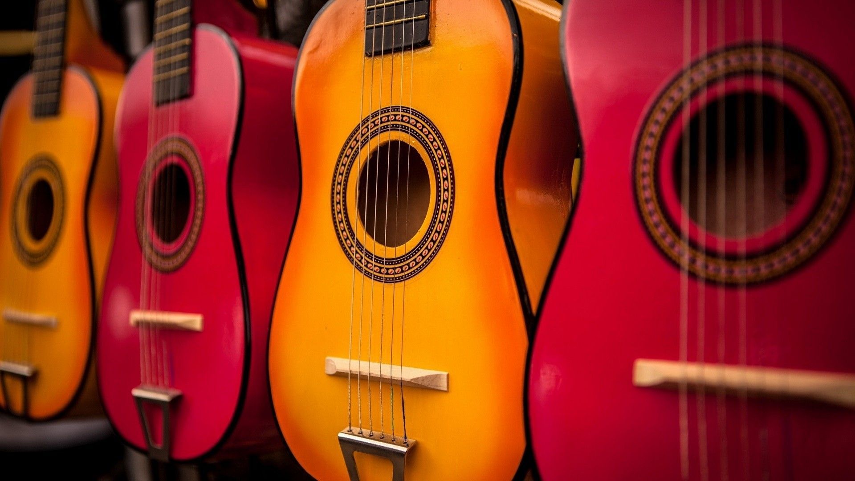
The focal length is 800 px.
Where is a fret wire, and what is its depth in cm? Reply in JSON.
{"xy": [396, 22], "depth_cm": 42.8}
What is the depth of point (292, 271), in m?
0.454
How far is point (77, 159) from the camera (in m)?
0.617
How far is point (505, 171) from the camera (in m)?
0.387
